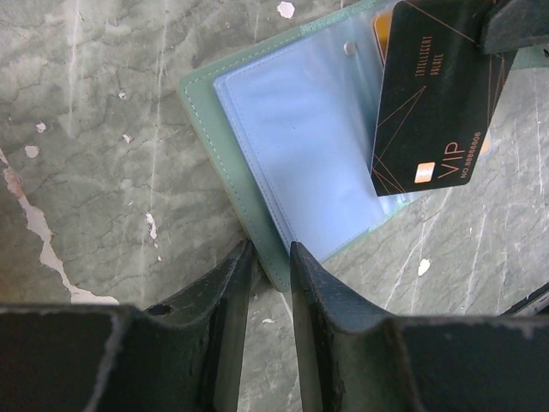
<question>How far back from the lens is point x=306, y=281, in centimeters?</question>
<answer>Maybe 10.2cm.</answer>
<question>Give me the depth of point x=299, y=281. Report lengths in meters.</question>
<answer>Approximately 0.110m.</answer>
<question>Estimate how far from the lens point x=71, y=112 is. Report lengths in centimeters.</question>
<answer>Point x=71, y=112 sits about 11.6cm away.</answer>
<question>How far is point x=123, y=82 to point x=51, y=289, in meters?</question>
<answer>~0.081m</answer>
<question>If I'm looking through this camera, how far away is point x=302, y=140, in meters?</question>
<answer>0.146m, roughly.</answer>
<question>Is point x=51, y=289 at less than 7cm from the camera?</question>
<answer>no</answer>
